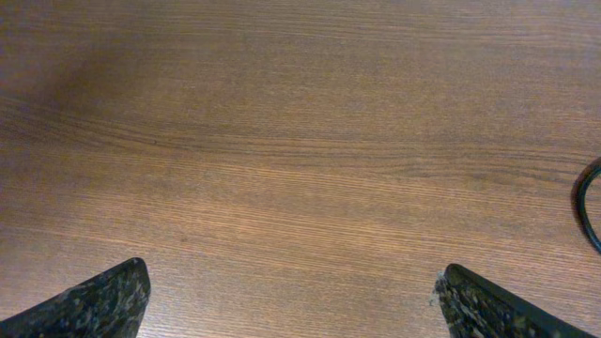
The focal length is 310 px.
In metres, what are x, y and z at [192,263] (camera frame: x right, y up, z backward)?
(-0.108, -0.093, -0.302)

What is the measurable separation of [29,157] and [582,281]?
0.593m

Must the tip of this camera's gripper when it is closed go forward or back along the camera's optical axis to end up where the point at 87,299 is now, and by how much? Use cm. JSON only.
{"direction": "back", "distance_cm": 2.9}

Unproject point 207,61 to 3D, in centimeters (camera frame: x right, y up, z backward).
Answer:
(-12.0, 13.8, -38.8)

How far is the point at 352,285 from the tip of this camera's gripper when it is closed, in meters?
0.205

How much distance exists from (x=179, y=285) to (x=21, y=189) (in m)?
0.232

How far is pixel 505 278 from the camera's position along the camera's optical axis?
270 mm

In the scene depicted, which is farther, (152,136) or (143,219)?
(152,136)

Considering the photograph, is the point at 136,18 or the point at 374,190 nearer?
the point at 374,190

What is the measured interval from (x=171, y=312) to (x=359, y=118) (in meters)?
0.273

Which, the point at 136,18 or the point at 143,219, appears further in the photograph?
the point at 136,18

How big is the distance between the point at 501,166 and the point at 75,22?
23.08 inches

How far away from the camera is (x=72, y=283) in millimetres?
306

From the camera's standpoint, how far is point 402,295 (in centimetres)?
27.3

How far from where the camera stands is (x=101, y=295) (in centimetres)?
7.1

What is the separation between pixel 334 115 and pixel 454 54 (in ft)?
0.528

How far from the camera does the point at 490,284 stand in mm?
78

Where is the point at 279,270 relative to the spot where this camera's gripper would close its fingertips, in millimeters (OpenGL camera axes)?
(-20, -63, -196)

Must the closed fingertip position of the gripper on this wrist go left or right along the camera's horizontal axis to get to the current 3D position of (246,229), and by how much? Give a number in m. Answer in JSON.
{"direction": "left", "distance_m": 0.054}

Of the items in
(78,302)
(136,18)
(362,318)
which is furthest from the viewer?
(136,18)

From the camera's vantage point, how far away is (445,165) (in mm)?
310

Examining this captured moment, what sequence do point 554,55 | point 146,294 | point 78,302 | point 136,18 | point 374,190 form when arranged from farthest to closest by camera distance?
point 136,18 → point 554,55 → point 374,190 → point 146,294 → point 78,302

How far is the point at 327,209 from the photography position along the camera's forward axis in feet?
1.008

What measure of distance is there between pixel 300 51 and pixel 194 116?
0.153m

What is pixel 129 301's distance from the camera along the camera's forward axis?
83 millimetres

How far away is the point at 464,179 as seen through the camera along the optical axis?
303 mm

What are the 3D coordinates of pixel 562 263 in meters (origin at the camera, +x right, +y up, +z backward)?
(0.233, -0.084, -0.269)
